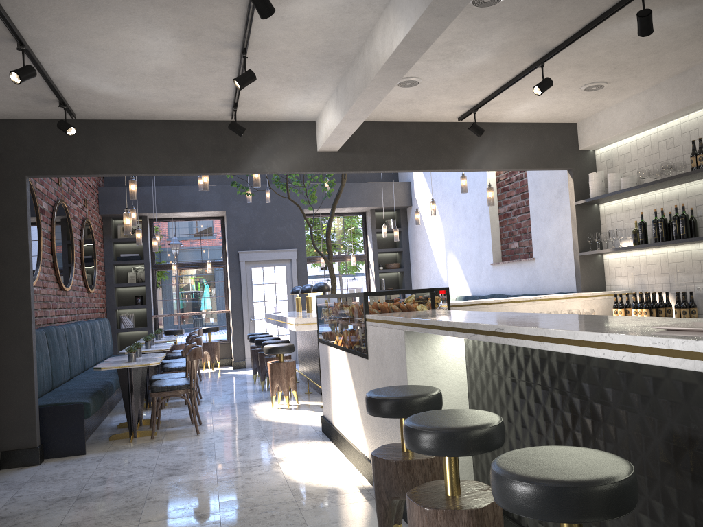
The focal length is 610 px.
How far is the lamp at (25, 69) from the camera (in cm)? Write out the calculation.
Edge pixels: (17, 47), (34, 77)
Physical size ≈ 21.2 cm
Size in pixels = sqrt((34 - 17)^2 + (77 - 47)^2) = 34 px
Distance = focal length * physical size / size in pixels = 610 * 21.2 / 34 = 380.4 cm
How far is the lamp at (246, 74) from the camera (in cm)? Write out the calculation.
Edge pixels: (242, 55), (255, 81)
Physical size ≈ 19.0 cm
Size in pixels = sqrt((255 - 242)^2 + (81 - 55)^2) = 29 px
Distance = focal length * physical size / size in pixels = 610 * 19.0 / 29 = 399.7 cm
